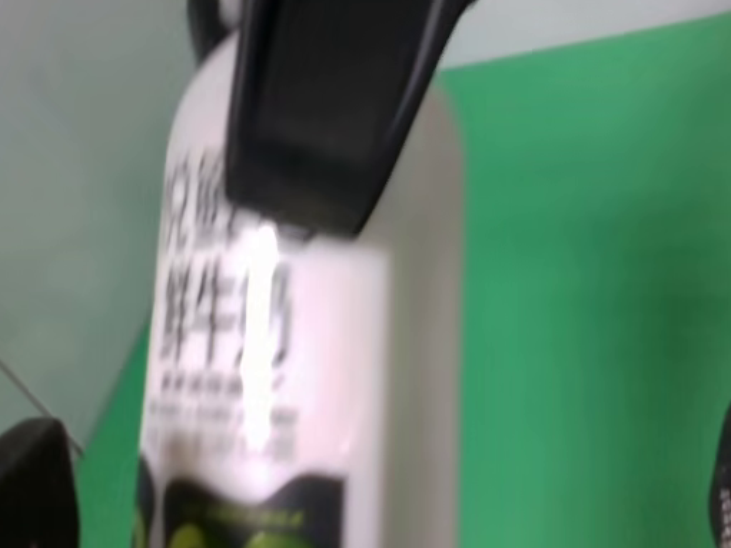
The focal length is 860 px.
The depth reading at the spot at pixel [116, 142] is sixty-five centimetres.
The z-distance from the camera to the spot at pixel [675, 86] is fifty-three centimetres.
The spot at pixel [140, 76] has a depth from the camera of sixty-eight centimetres.
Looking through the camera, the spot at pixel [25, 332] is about fifty-five centimetres away.
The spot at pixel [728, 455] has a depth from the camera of ten centimetres.
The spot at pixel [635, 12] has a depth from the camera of fifty-nine centimetres.
